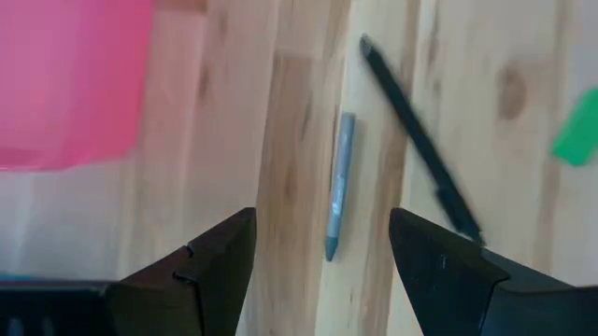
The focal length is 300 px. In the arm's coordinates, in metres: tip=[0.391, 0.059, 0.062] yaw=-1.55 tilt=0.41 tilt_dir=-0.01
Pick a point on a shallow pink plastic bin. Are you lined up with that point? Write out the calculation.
Shallow pink plastic bin: at (70, 80)
Where the gripper would land: (316, 208)
Error right in the image ≈ -0.151 m
Error up in the image ≈ 0.079 m
Image right, in the arm's axes = (cos(yaw), sin(yaw)) = (cos(-1.55), sin(-1.55)) = (0.021, -1.000)
Image up, in the arm's axes = (-sin(yaw), cos(yaw)) = (1.000, 0.021)
Move = error right × image right + error up × image up = -0.151 × (0.021, -1.000) + 0.079 × (1.000, 0.021) = (0.076, 0.153) m
Target = tip + move = (0.391, 0.059) + (0.076, 0.153) = (0.467, 0.212) m
Length of the move = √(0.076² + 0.153²) = 0.171 m
Lined up (within 0.02 m)? 0.171 ≥ 0.02, so no
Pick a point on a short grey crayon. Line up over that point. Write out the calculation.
Short grey crayon: at (340, 183)
Where the gripper would land: (316, 208)
Error right in the image ≈ 0.014 m
Error up in the image ≈ 0.016 m
Image right, in the arm's axes = (cos(yaw), sin(yaw)) = (cos(-1.55), sin(-1.55)) = (0.021, -1.000)
Image up, in the arm's axes = (-sin(yaw), cos(yaw)) = (1.000, 0.021)
Move = error right × image right + error up × image up = 0.014 × (0.021, -1.000) + 0.016 × (1.000, 0.021) = (0.016, -0.014) m
Target = tip + move = (0.391, 0.059) + (0.016, -0.014) = (0.407, 0.045) m
Length of the move = √(0.016² + (-0.014)²) = 0.021 m
Already lined up (within 0.02 m)? 0.021 ≥ 0.02, so no
